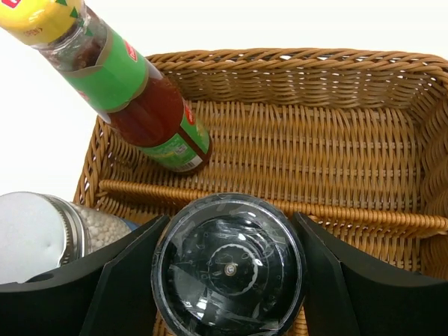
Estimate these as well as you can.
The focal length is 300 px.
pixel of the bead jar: [45, 235]
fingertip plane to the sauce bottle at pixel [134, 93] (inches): 2.4
